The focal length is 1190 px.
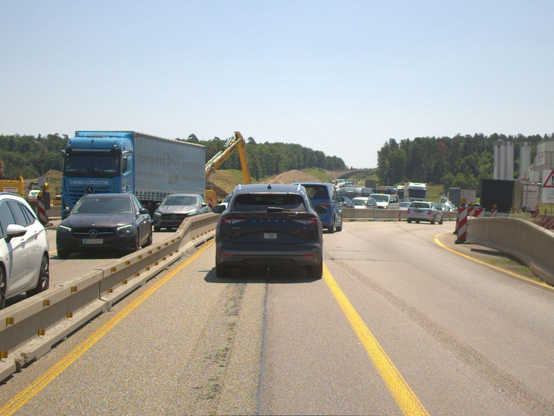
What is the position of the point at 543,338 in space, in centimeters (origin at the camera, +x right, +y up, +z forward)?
(280, -136, 1246)

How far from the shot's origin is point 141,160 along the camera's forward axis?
4937 centimetres

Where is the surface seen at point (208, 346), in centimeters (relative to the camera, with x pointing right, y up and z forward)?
(-66, -132, 1142)

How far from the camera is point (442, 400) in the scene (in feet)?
28.2

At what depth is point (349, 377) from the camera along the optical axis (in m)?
9.57

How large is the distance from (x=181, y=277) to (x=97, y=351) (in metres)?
9.38

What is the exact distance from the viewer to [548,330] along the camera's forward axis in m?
13.3

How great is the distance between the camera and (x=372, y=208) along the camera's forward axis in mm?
75049

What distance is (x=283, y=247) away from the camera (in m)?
18.7

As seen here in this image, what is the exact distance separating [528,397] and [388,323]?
15.4 feet

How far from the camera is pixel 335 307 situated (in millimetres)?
15330

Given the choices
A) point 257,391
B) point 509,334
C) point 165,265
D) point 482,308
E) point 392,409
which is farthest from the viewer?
point 165,265

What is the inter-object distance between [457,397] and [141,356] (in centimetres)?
319

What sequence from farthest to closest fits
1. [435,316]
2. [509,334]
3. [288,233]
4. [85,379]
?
[288,233], [435,316], [509,334], [85,379]

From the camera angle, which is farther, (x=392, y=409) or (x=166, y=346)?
(x=166, y=346)

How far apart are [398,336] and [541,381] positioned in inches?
110

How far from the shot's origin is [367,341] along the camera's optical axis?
11961mm

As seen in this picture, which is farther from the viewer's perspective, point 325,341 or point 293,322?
point 293,322

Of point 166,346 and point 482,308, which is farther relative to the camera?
point 482,308

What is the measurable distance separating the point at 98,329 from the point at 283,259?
6286 mm

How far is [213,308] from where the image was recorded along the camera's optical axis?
49.6 ft

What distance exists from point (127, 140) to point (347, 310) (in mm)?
34026

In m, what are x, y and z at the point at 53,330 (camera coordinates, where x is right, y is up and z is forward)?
(-2.07, -1.13, 11.03)
